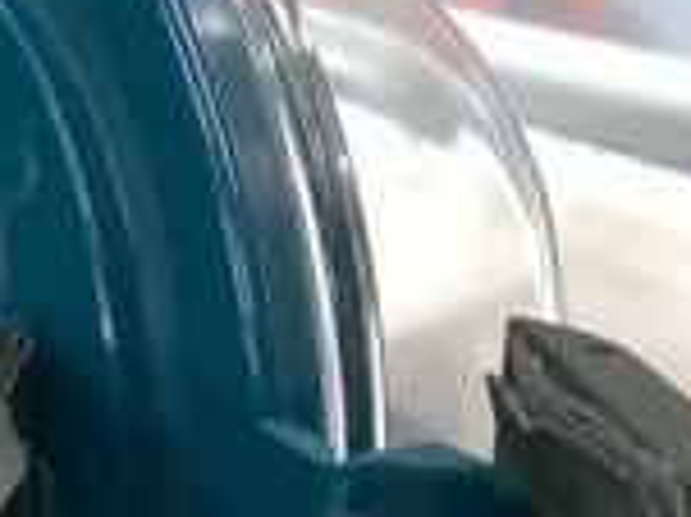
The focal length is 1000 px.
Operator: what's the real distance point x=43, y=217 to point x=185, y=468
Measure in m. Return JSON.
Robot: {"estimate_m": 0.031}
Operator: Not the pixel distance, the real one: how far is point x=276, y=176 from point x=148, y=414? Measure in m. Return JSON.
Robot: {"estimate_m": 0.024}
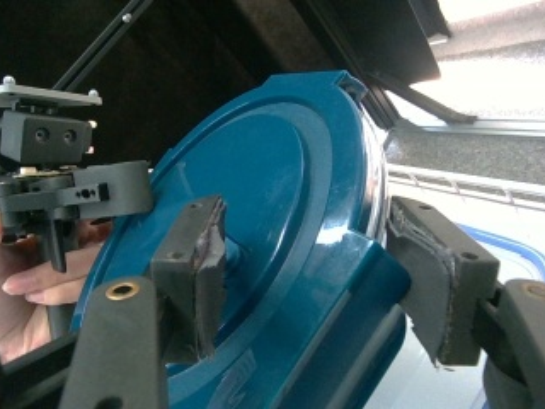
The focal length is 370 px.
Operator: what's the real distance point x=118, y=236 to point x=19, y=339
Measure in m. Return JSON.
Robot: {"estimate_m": 0.108}
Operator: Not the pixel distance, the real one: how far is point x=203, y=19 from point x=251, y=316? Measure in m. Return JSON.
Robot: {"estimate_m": 1.346}
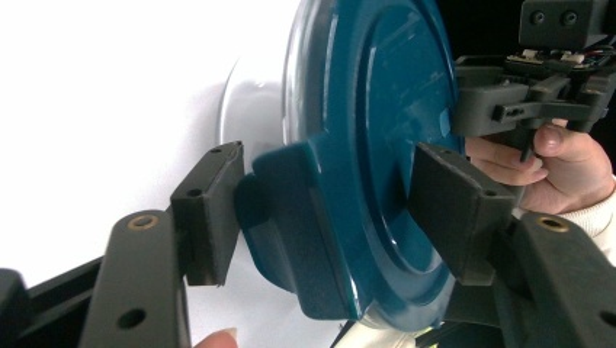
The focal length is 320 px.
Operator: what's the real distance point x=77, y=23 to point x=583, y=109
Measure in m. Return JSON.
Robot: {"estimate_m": 0.227}
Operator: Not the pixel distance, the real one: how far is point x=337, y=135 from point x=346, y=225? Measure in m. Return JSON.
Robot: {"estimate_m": 0.025}
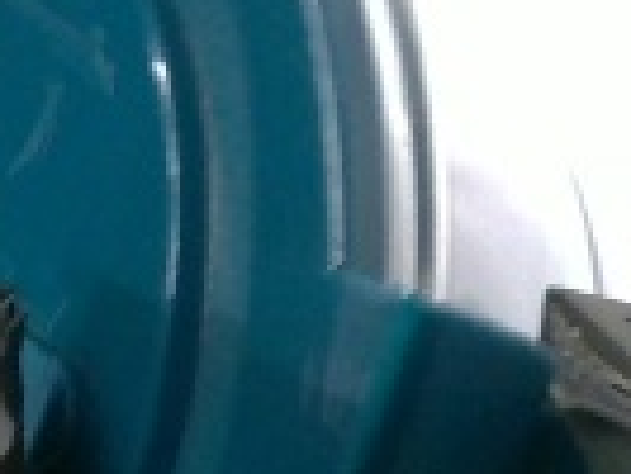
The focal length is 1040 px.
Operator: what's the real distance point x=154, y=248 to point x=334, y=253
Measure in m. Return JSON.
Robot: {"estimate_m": 0.021}
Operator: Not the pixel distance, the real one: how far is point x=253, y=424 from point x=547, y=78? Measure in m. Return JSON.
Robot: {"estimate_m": 0.128}
